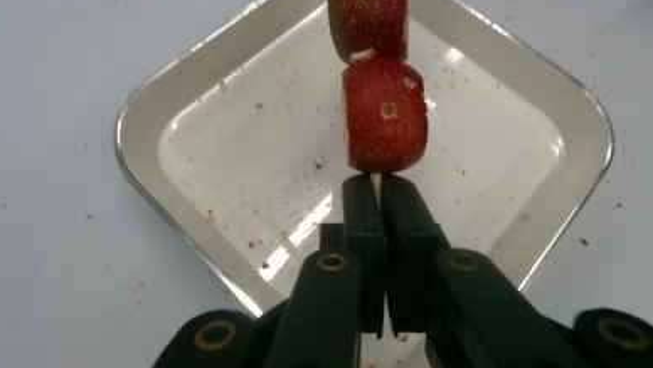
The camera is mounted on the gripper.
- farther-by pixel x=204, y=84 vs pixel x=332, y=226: 64 mm
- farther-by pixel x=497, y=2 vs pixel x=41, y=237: 49 mm
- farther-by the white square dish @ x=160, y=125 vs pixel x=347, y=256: 76 mm
